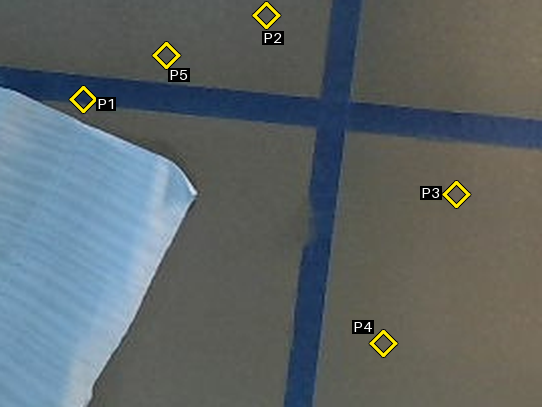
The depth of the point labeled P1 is 0.324 metres.
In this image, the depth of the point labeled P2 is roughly 0.331 metres.
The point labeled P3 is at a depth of 0.336 metres.
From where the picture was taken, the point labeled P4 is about 0.331 metres away.
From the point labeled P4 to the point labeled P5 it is 0.126 metres.
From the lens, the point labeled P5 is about 0.327 metres away.
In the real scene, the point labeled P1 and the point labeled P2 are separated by 0.070 metres, point to point.
